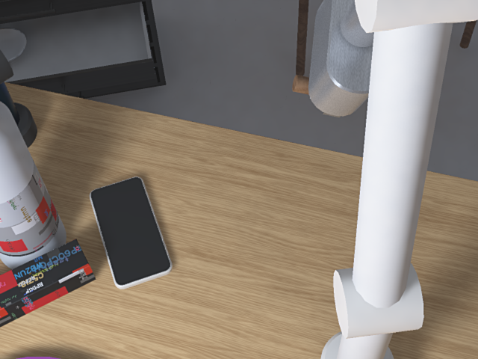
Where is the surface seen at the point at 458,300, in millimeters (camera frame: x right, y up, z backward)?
(263, -144, -852)

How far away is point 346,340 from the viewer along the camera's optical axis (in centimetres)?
69.9

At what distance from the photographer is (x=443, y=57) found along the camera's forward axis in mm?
442

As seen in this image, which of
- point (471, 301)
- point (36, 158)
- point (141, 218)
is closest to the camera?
point (471, 301)

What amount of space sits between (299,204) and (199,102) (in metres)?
1.290

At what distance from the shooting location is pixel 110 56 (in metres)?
1.919

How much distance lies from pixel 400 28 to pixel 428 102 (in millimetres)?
62

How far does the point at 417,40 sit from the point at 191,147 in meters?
0.597

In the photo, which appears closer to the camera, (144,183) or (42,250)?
(42,250)

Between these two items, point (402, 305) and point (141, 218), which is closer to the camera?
point (402, 305)

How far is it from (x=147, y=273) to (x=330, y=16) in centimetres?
38.2

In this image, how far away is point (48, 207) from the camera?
84.2cm

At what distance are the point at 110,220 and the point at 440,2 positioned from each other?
61.3cm

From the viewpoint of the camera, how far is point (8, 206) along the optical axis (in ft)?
2.541

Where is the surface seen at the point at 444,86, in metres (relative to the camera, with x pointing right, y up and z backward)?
(0.627, 0.285, -2.183)

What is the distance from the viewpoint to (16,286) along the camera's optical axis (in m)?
0.840

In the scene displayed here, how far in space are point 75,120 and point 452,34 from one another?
162.3 cm

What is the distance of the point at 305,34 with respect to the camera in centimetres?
207.9

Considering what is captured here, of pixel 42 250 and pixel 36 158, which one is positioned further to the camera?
pixel 36 158

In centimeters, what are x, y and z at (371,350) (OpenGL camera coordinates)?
(12.7, -16.4, -68.5)

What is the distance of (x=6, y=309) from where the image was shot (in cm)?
83.0

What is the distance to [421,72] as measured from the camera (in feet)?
1.443

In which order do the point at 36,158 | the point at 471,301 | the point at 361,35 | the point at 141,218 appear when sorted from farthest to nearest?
the point at 36,158 → the point at 141,218 → the point at 471,301 → the point at 361,35
